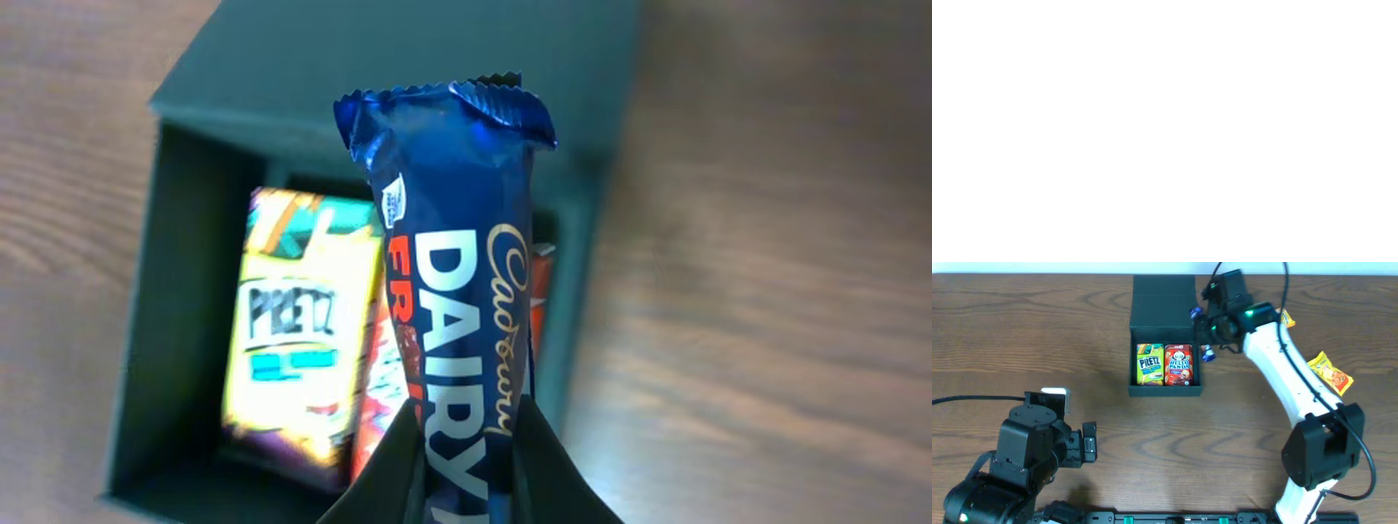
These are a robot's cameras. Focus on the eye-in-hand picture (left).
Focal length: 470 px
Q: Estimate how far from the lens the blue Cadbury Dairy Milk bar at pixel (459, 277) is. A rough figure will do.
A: approx. 8 cm
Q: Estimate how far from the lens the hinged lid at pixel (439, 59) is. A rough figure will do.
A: approx. 19 cm
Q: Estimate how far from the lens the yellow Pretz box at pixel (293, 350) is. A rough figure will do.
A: approx. 24 cm
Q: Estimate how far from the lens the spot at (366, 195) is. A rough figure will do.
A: approx. 26 cm
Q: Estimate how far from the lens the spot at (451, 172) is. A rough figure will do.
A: approx. 8 cm
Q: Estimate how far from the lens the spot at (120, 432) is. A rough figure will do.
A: approx. 21 cm
